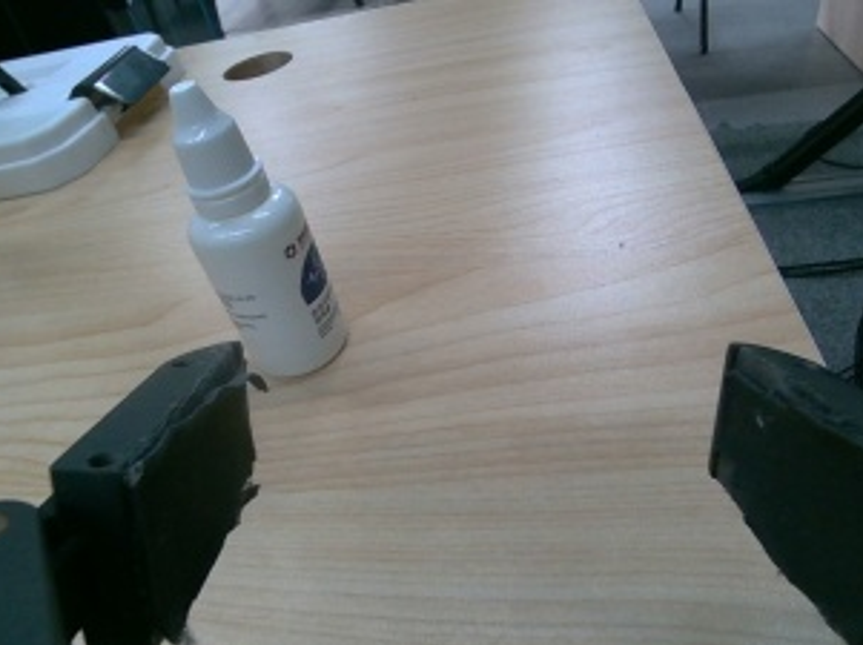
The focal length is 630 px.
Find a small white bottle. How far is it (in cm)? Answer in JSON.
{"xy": [248, 233], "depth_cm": 15.5}
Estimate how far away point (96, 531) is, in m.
0.07
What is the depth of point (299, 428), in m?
0.17
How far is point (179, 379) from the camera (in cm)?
8.4
